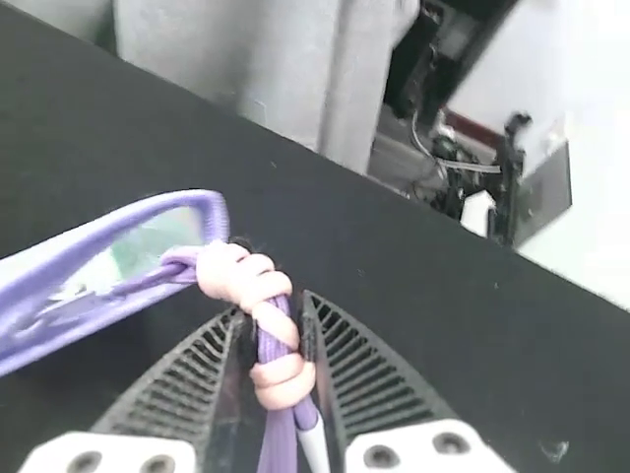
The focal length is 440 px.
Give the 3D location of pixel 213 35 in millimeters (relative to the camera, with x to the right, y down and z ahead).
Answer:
(-155, -283, 628)

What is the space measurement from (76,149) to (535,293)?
0.455m

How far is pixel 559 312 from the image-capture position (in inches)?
16.83

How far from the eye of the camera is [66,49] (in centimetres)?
48.4

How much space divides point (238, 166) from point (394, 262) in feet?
0.591

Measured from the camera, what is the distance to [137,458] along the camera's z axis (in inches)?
2.84

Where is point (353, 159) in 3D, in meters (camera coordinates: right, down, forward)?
(0.047, -0.121, 0.690)

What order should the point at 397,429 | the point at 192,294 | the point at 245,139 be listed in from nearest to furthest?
the point at 397,429 → the point at 192,294 → the point at 245,139

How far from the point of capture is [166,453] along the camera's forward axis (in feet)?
0.238

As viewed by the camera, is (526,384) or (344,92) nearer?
(526,384)

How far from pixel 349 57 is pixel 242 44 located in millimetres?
152

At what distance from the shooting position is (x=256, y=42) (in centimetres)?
61.1

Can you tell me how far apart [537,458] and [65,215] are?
0.415m

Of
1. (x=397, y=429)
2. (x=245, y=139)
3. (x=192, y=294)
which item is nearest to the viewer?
(x=397, y=429)

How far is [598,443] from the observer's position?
356mm

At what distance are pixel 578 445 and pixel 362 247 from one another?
234 millimetres

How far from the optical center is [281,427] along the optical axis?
0.394 feet

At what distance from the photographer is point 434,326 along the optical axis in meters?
0.380

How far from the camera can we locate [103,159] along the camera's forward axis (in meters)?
0.407

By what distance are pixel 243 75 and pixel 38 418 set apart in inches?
20.16

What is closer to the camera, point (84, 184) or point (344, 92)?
point (84, 184)

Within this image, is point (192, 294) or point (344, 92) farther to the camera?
point (344, 92)

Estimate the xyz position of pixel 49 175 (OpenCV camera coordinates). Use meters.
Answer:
(-0.235, -0.052, 0.383)
